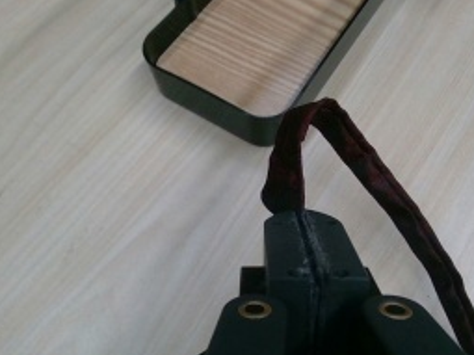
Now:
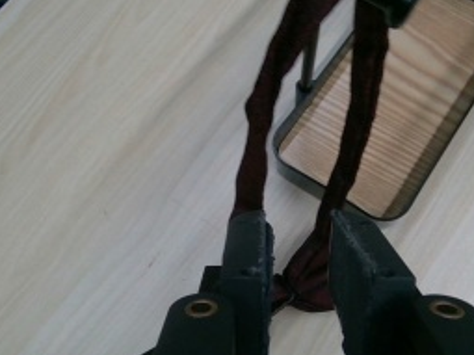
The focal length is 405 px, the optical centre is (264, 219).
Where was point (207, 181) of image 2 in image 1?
[76, 102]
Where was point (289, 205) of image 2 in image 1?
[169, 124]
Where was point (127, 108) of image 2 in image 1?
out of view
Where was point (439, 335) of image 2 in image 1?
on the gripper
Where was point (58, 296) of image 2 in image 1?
out of view
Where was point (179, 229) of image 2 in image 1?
[38, 153]
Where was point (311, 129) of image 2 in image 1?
[195, 43]
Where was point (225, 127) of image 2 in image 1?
[102, 48]
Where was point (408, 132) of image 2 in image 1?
[300, 45]
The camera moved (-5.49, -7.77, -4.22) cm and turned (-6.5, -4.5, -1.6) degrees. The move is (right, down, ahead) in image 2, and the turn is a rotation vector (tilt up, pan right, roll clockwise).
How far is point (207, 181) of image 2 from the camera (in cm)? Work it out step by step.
In image 1: (76, 102)
Lens distortion: small
Corrected for the turn = (76, 102) rotated by (6.5, 4.5, 1.6) degrees = (111, 50)
Parallax in y = 50 - 181 = -131 px
Pixels from centre = 50 - 219 = -169 px
Depth = (focal length * move down - pixels from centre * move ahead) / parallax = (405 * (-7.77) - (-169) * (-4.22)) / (-131) = (-3146.85 - 713.18) / (-131) = -3860.03 / (-131) = 29.5 cm
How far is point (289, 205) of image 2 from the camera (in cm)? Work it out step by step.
In image 1: (169, 124)
Lens distortion: small
Corrected for the turn = (169, 124) rotated by (6.5, 4.5, 1.6) degrees = (203, 74)
Parallax in y = 74 - 205 = -131 px
Pixels from centre = 74 - 219 = -145 px
Depth = (focal length * move down - pixels from centre * move ahead) / parallax = (405 * (-7.77) - (-145) * (-4.22)) / (-131) = (-3146.85 - 611.9) / (-131) = -3758.75 / (-131) = 28.7 cm
